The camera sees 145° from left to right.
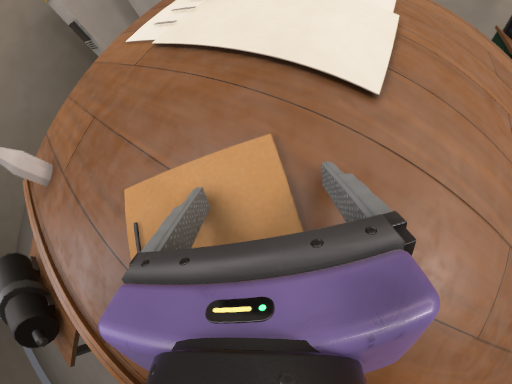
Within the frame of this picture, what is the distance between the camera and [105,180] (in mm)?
249

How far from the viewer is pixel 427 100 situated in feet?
0.619

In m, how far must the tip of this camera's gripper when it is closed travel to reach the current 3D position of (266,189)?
0.008

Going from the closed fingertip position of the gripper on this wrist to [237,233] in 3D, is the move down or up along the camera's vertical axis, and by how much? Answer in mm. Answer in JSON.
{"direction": "down", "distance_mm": 44}

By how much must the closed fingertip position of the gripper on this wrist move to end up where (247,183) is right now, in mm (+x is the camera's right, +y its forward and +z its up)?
(-15, 11, 3)

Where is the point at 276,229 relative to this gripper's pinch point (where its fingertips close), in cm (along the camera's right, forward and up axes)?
(1.2, -0.5, -3.9)

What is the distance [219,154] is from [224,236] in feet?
0.282

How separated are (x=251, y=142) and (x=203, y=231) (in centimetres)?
10.3

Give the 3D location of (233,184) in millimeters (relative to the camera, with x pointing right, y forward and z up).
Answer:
(-22, 199, 7)

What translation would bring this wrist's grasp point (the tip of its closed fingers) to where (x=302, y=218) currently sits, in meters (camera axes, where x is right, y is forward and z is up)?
(0.038, 0.001, -0.030)

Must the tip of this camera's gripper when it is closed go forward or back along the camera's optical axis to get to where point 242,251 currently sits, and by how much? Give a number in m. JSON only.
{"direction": "back", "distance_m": 0.114}

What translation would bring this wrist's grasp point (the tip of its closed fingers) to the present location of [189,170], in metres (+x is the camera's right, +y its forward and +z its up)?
(-0.079, 0.027, 0.018)

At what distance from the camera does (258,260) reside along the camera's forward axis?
0.215 ft

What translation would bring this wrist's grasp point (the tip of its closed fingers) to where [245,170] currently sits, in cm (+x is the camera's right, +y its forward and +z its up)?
(-1.7, 1.5, 1.6)

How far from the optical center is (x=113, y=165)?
0.253 meters

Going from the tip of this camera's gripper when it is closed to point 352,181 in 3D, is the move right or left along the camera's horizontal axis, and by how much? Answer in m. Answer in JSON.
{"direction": "right", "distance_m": 0.058}

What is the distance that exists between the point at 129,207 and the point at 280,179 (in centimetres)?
18.6

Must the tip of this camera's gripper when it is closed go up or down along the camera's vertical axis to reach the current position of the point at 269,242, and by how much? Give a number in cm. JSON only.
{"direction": "down", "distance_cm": 2.4}

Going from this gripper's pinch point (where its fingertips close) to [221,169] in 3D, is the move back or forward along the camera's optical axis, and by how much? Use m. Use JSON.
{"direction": "forward", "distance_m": 0.020}

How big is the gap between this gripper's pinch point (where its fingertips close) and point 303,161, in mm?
51
